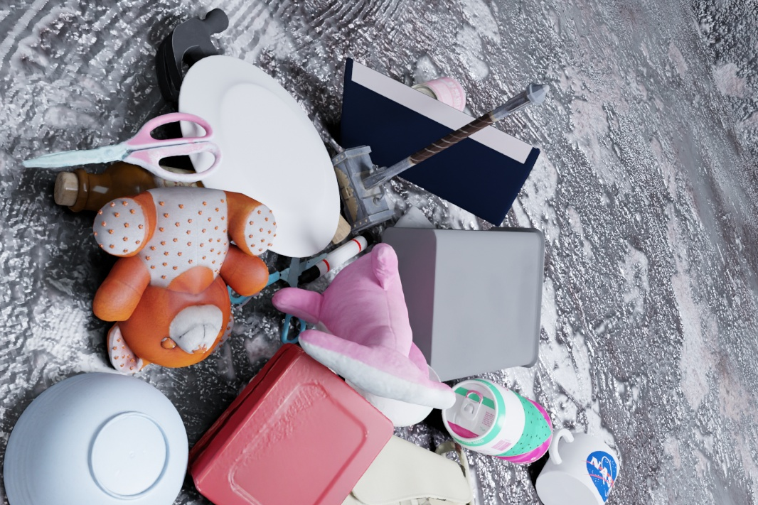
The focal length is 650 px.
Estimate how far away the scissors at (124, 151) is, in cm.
58.4
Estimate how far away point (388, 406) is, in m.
0.690
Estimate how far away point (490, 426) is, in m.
0.798
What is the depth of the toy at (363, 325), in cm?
65.4
